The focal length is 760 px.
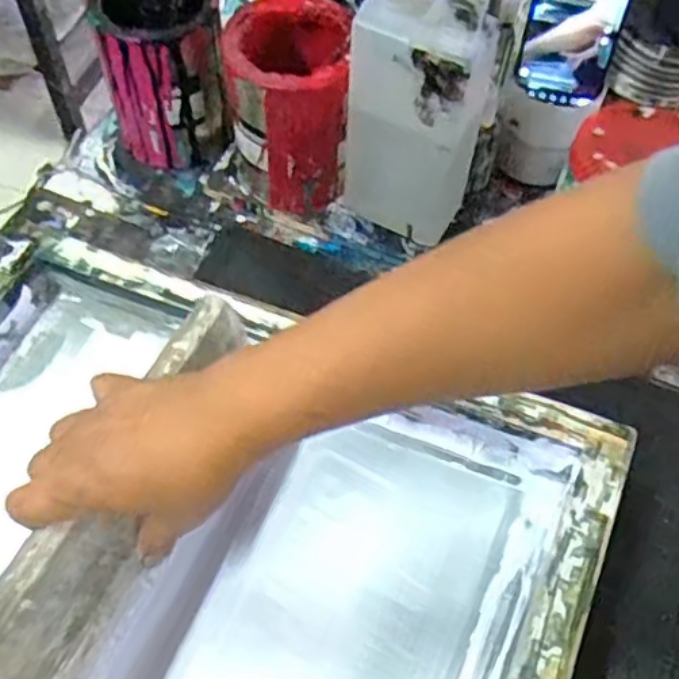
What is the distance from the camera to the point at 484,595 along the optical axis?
1.617 feet

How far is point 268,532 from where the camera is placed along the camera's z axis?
1.711 feet

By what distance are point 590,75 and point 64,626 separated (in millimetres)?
587

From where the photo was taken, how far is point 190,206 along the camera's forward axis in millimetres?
718

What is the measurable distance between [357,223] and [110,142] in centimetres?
26.3

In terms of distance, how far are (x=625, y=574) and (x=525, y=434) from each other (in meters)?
0.115

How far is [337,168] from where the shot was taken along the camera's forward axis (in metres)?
0.664

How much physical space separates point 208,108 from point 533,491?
1.461 feet

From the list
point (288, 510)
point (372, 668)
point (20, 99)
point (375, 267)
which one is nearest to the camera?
point (372, 668)

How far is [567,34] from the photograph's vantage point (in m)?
0.641

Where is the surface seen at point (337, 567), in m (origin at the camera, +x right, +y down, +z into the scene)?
(-0.001, 0.155, 0.509)

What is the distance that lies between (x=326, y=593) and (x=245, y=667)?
0.070m

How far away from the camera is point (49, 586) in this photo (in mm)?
397

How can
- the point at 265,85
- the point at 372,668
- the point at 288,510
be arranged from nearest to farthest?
1. the point at 372,668
2. the point at 288,510
3. the point at 265,85

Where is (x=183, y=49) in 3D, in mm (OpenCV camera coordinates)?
(-129, -239, 642)

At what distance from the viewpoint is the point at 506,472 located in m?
0.541

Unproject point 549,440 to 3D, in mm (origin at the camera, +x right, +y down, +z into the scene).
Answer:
(146, 70, 518)

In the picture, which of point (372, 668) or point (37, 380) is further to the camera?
point (37, 380)

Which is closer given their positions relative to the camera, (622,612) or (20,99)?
(622,612)

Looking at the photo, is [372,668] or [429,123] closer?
[372,668]

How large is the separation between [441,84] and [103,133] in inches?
15.09

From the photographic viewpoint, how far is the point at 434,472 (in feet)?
1.791

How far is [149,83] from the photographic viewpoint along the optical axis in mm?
665
